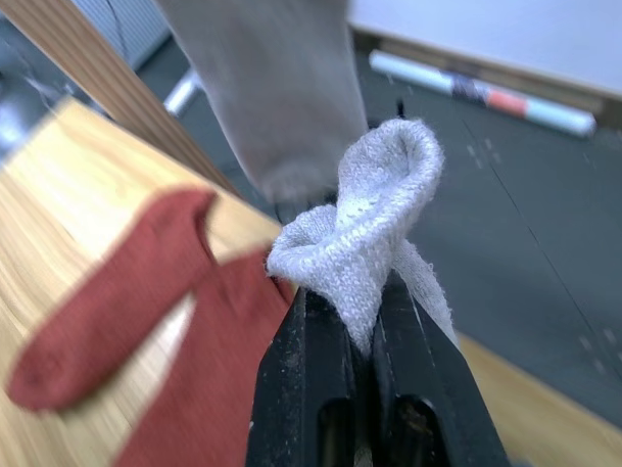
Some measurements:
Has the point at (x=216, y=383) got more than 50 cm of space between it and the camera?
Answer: nope
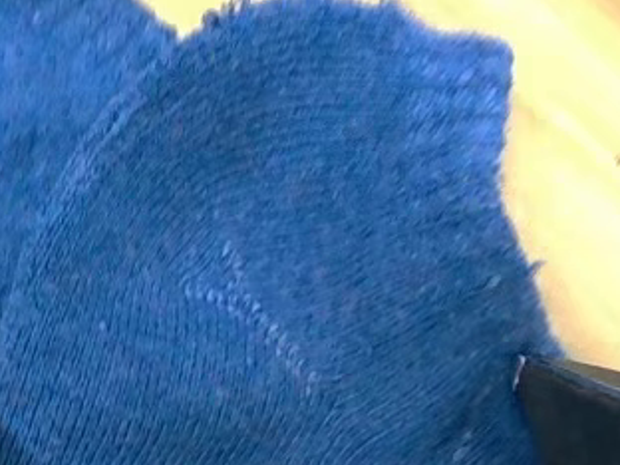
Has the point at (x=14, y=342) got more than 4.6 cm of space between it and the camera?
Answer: yep
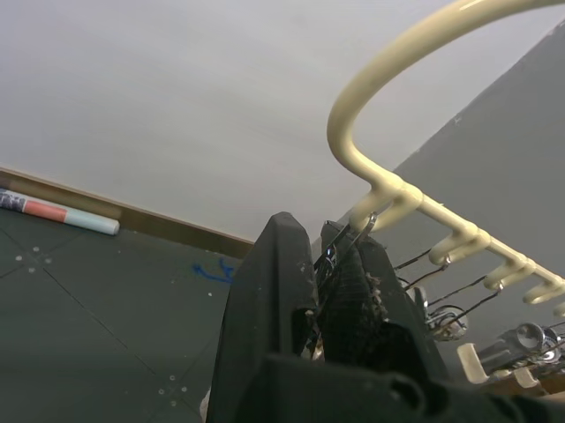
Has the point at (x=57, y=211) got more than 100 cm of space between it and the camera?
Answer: nope
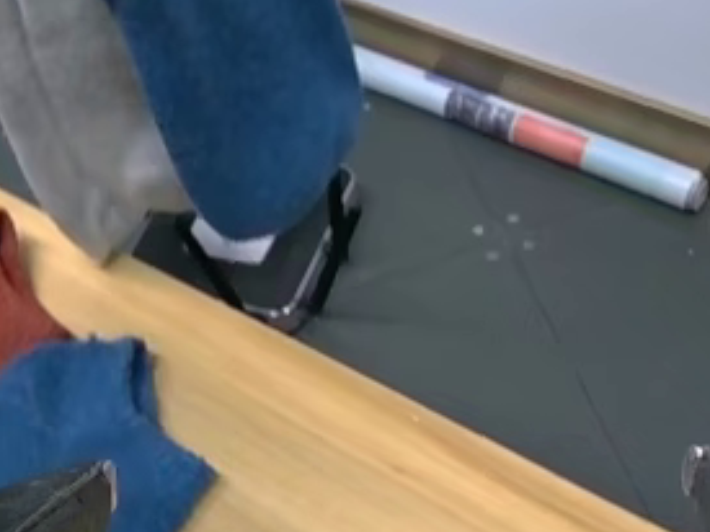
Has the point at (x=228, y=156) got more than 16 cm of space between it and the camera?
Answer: yep
